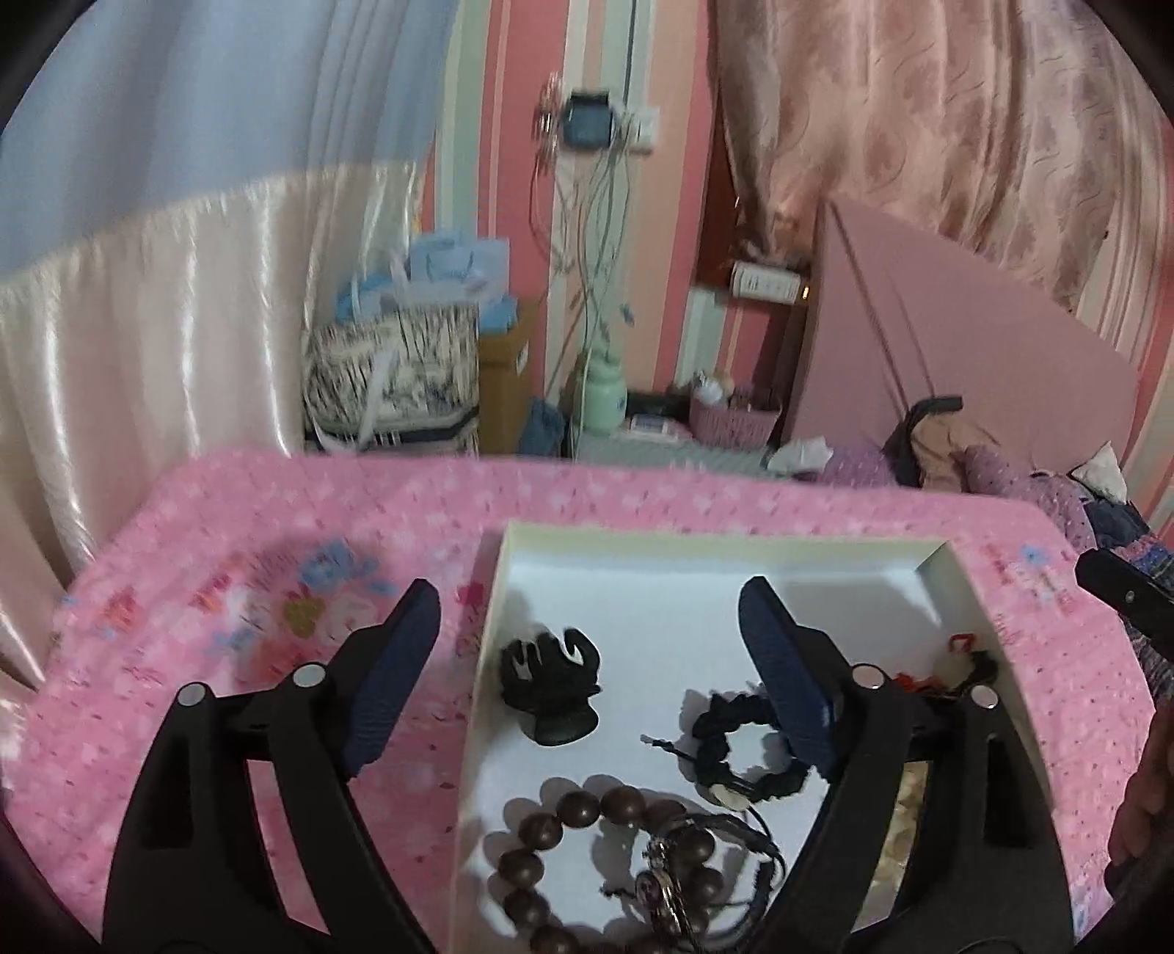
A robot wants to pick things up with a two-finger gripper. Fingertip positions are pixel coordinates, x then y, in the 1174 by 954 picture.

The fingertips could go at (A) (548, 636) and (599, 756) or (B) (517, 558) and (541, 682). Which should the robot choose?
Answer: A

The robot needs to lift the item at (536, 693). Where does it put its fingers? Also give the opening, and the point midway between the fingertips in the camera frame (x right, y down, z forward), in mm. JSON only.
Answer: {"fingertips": [[531, 775], [575, 623]], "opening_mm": 86, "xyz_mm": [-15, 107, 196]}

